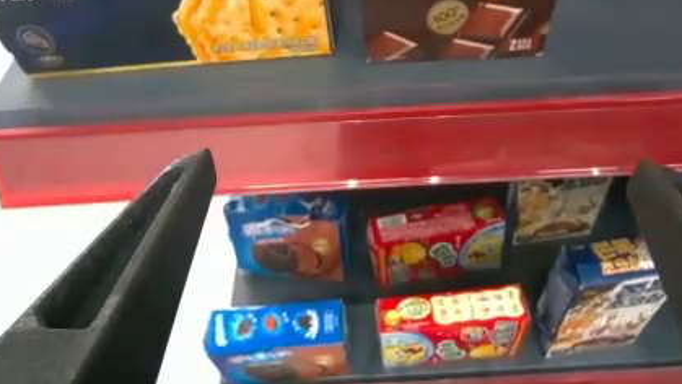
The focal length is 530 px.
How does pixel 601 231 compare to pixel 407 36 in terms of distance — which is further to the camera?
pixel 601 231

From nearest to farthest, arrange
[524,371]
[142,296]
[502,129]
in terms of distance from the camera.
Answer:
[142,296] → [502,129] → [524,371]

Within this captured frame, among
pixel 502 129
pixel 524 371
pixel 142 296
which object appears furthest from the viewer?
pixel 524 371

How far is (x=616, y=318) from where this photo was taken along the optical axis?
0.520 metres

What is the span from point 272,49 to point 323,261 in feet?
1.327

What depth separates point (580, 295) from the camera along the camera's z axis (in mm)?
482

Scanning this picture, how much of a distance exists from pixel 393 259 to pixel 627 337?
272mm

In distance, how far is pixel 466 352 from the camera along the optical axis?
0.566 m

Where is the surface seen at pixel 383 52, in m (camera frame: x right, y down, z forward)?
(0.023, -0.073, 0.279)

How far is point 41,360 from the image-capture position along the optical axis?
76 millimetres

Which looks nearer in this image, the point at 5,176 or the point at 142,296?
the point at 142,296

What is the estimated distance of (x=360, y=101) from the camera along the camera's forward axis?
10.79 inches

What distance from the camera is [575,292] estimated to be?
48.2 cm

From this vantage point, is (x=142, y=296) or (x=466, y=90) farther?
(x=466, y=90)

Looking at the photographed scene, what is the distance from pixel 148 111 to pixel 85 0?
5.7cm

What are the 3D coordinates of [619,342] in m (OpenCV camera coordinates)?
(0.309, 0.167, 0.564)

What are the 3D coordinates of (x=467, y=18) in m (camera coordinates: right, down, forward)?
(0.064, -0.086, 0.263)

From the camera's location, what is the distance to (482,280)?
65.1cm

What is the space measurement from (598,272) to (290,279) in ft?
1.197

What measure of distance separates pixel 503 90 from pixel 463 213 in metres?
0.351

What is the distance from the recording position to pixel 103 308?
0.084 meters

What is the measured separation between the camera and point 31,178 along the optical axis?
0.286 m

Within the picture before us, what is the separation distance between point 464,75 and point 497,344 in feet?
1.228
